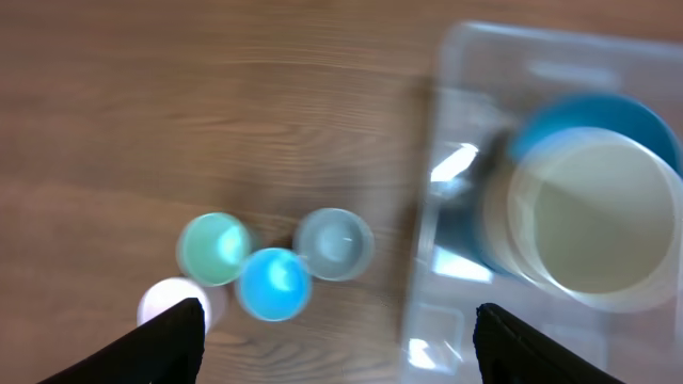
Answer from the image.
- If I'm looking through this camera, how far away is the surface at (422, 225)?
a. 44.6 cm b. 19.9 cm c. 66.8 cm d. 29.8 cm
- a
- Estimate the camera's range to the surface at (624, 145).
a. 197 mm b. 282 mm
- a
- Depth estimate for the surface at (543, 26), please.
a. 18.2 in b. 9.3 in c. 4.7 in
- a
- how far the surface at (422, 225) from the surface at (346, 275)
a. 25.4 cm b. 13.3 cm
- b
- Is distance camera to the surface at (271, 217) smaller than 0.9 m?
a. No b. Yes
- b
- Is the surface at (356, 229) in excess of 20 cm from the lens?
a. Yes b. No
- a
